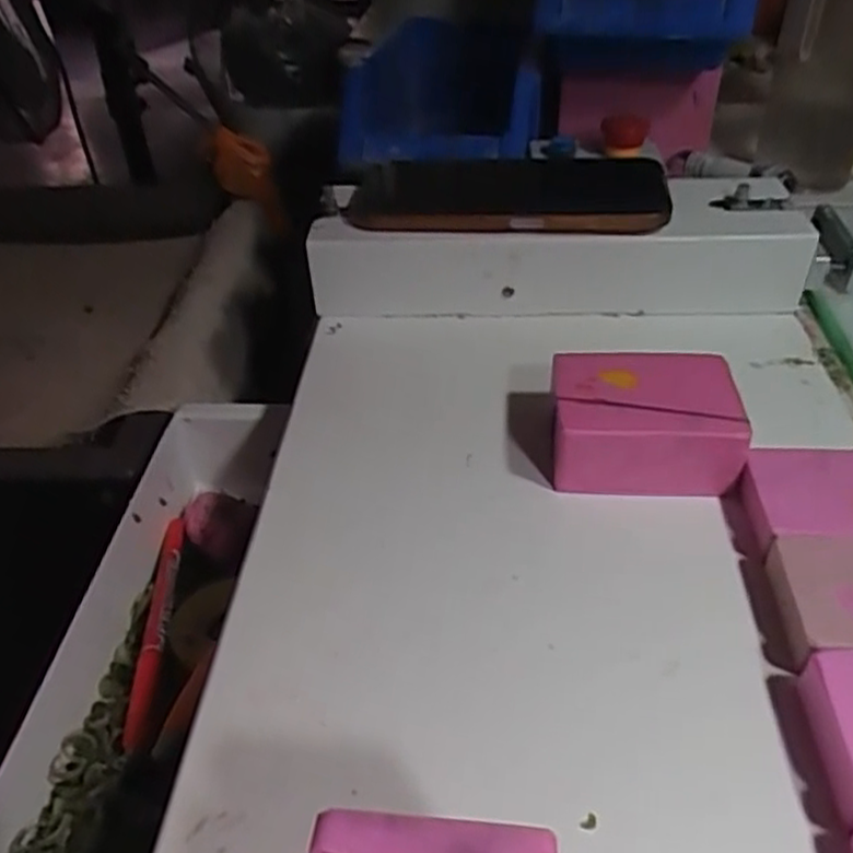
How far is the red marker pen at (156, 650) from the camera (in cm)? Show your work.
Opposite edges: (175, 518), (132, 755)
Physical span across the view ≈ 11.6 cm
Apparent span = sqrt((175 - 132)^2 + (755 - 518)^2) = 241 px
Focal length ≈ 770 px
Distance from the camera = focal length * physical span / apparent span = 770 * 11.6 / 241 = 37.1 cm
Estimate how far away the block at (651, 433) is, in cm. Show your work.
Opposite edges: (553, 430), (750, 429)
Physical span across the view ≈ 8.0 cm
Apparent span = sqrt((750 - 553)^2 + (430 - 429)^2) = 197 px
Distance from the camera = focal length * physical span / apparent span = 770 * 8.0 / 197 = 31.3 cm
